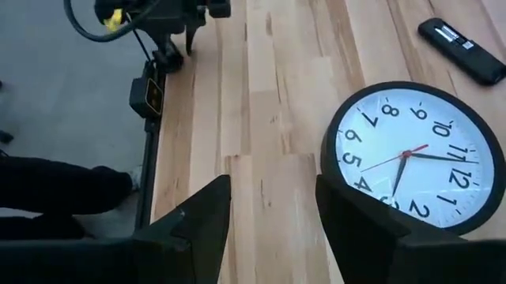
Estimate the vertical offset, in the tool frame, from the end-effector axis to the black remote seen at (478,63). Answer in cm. It's 3.4 centimeters up.
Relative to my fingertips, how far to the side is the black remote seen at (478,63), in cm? That's 31.8 centimeters right.
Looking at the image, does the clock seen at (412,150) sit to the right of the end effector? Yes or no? Yes
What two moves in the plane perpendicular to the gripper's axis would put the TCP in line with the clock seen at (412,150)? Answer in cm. It's 19.5 centimeters right and 6.8 centimeters down.
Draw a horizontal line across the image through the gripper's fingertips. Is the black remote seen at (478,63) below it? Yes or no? No.
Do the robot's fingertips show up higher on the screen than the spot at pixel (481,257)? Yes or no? Yes.
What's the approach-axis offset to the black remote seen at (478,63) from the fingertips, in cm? Something like 28.9 centimeters.
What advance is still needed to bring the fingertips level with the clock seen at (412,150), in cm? 20.6 centimeters.
